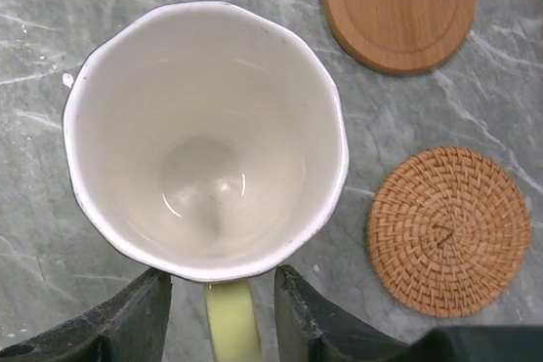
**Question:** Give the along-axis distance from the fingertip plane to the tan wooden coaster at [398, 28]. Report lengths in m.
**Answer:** 0.159 meters

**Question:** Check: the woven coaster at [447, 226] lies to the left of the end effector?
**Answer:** no

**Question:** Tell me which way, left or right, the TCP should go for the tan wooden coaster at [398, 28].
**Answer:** right

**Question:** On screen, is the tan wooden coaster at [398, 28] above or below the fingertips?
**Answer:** above

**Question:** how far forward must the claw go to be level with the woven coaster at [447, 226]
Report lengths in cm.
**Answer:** 7.3 centimeters

